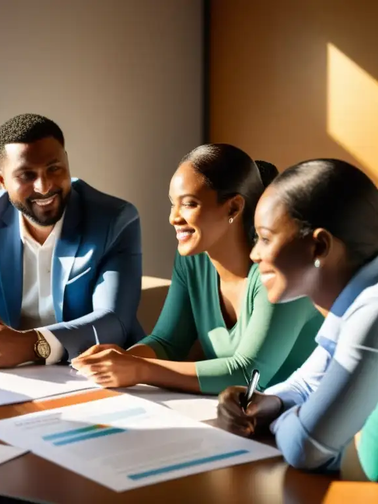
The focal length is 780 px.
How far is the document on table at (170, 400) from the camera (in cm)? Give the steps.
Edges: (119, 391), (217, 406)
Real size ~ 17.5 cm
Size in pixels = sqrt((217 - 119)**2 + (406 - 391)**2) = 99 px
Distance from the camera = focal length * real size / size in pixels = 780 * 17.5 / 99 = 137.9 cm
